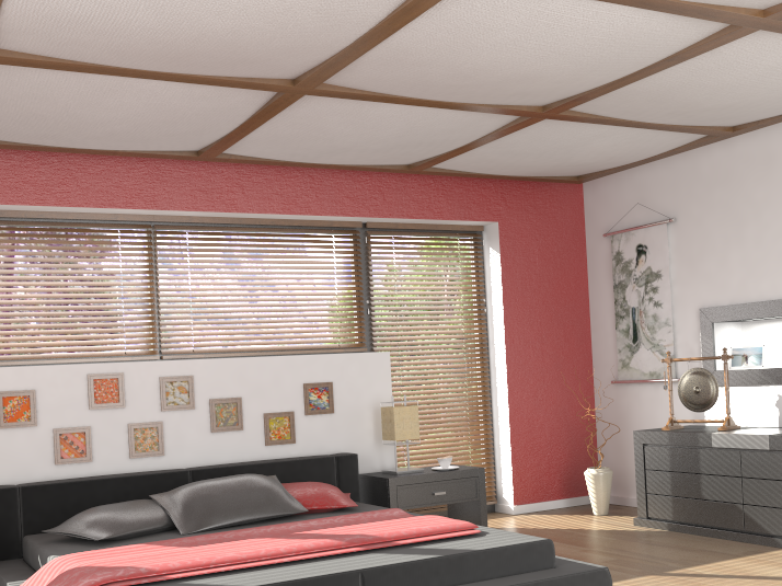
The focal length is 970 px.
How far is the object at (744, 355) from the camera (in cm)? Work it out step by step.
Edge pixels: (732, 358), (762, 357)
Actual span ≈ 19.6 cm
Span in the image = √((762 − 732)² + (358 − 357)²) = 30 px
Distance = focal length × actual span ÷ span in the image = 970 × 19.6 ÷ 30 = 633.7 cm
